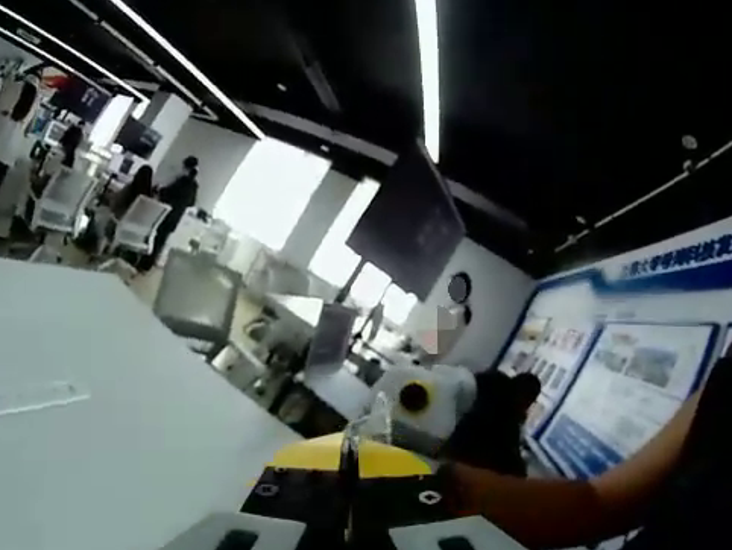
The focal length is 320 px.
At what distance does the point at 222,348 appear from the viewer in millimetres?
1502

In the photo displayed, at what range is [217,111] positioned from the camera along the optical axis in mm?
5069

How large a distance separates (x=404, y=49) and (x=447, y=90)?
50.2 cm

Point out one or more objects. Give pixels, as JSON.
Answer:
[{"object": "bag", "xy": [372, 426]}, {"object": "tag", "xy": [25, 397]}]

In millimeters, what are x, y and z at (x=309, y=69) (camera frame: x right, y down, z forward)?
(-572, -2186, 2863)

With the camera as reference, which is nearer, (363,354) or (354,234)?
(354,234)

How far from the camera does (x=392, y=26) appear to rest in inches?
76.37

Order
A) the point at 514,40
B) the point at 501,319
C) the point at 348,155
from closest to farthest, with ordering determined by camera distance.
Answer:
the point at 514,40
the point at 501,319
the point at 348,155

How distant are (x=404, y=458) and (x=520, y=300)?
15.190 ft

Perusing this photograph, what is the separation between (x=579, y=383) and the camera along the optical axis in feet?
5.97

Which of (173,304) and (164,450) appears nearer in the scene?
(164,450)

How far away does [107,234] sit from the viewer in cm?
229.1

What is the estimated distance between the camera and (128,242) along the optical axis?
7.732 feet

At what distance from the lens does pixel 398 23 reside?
1883mm

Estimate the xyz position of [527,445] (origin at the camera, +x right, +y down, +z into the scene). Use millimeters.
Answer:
(1223, 1250, 1930)

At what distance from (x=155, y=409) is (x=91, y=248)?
332.3cm

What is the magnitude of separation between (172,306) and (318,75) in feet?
9.50

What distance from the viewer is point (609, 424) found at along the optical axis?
4.072 feet
